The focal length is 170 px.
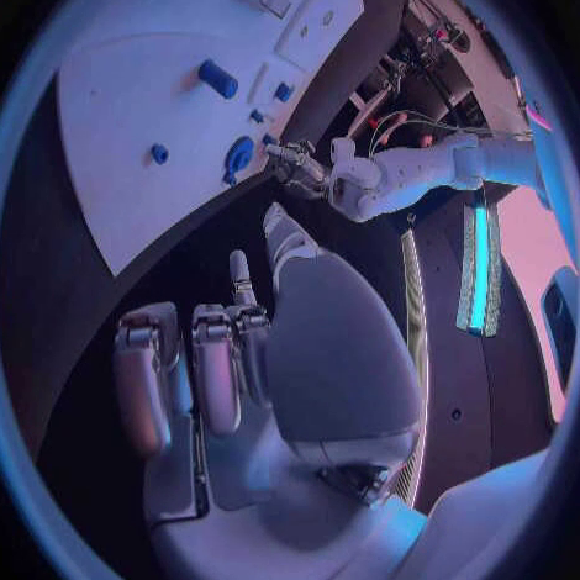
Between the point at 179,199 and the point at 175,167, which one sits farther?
the point at 179,199

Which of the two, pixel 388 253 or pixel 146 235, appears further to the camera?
pixel 388 253

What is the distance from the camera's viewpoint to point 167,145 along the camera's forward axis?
11.3cm

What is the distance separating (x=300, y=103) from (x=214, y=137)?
22.7cm

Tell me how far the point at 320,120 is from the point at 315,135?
9.5 centimetres

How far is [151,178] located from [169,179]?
3.3 cm

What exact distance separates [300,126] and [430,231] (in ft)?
8.617

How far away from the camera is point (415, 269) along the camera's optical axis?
1904mm

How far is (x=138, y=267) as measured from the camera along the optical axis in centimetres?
20.7

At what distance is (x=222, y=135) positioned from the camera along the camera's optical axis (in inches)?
7.11

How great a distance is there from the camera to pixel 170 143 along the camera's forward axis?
116 mm

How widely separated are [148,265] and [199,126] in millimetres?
215

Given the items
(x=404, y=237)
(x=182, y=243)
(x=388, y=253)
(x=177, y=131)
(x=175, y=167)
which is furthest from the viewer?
(x=404, y=237)

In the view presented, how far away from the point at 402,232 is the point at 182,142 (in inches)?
119.11

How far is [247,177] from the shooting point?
34.8cm

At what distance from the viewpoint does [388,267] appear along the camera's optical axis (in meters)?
1.718

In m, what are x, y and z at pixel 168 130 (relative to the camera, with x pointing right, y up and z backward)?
(-0.110, 0.118, -0.100)

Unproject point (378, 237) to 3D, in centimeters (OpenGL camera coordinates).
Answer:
(105.1, 49.6, -179.1)

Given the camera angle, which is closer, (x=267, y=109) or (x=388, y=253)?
(x=267, y=109)

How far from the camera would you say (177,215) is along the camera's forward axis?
0.708 ft

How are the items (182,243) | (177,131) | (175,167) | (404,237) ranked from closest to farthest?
(177,131)
(175,167)
(182,243)
(404,237)

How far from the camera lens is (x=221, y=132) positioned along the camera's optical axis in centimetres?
17.5

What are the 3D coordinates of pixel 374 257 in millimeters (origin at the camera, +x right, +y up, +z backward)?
(867, 267, -1574)
